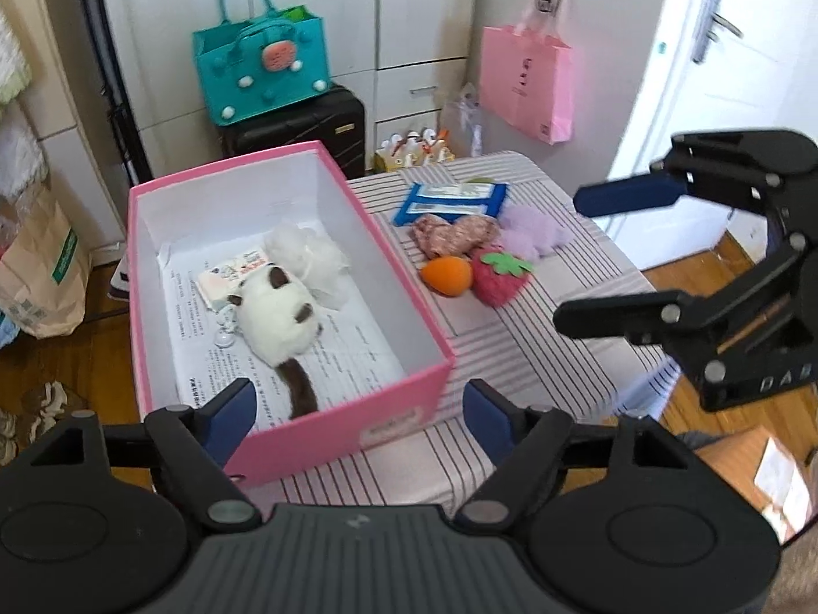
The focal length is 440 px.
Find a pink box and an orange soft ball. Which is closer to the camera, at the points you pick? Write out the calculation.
Pink box: pixel (428, 322), depth ≈ 30.0 cm
Orange soft ball: pixel (447, 273), depth ≈ 42.8 cm
Compare the depths: 30.0 < 42.8
Closer to the camera: pink box
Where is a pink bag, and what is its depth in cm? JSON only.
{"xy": [524, 81], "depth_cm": 98.5}
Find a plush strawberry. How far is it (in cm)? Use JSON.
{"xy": [499, 274], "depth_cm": 41.7}
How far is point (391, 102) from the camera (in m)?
1.286
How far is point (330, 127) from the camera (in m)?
0.993
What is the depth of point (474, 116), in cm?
128.6
